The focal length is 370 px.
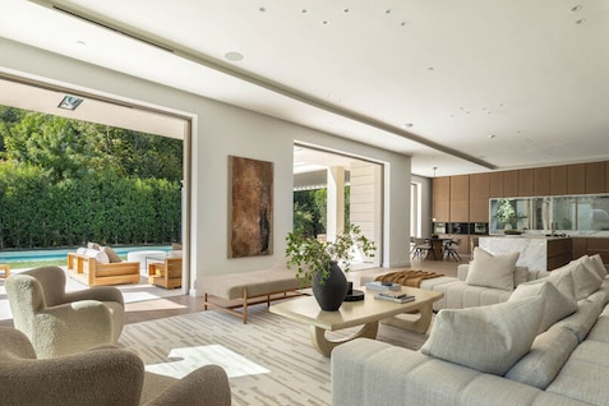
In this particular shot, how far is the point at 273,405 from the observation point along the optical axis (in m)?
2.29

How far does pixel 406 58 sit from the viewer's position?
14.9 ft

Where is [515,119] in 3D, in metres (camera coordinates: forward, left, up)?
(6.83, -3.99, 1.56)

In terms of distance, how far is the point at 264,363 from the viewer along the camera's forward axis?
299cm

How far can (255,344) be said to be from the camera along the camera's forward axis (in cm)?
348

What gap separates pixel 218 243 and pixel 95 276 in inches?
97.9

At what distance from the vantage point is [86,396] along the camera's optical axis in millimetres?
1000

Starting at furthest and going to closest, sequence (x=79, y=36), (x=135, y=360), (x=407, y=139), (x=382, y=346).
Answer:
(x=407, y=139) > (x=79, y=36) > (x=382, y=346) > (x=135, y=360)

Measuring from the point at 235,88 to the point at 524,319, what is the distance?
502 cm

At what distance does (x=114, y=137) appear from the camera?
529 inches

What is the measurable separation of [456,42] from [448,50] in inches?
7.1

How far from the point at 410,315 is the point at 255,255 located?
10.8 ft

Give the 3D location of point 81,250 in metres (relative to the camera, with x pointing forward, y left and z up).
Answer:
(7.43, 4.39, -0.97)

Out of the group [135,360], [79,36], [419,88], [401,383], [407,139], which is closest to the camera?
[135,360]

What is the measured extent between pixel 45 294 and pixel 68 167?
35.0ft

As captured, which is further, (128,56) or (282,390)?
(128,56)

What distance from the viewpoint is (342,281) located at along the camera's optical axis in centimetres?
296

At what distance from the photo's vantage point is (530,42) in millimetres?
4055

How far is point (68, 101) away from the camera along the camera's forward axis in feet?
18.7

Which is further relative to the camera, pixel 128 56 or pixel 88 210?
pixel 88 210

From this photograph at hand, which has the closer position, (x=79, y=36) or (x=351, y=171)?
(x=79, y=36)

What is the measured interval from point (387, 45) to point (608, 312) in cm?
335

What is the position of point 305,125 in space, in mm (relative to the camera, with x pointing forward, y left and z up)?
(7558, -45, 1543)
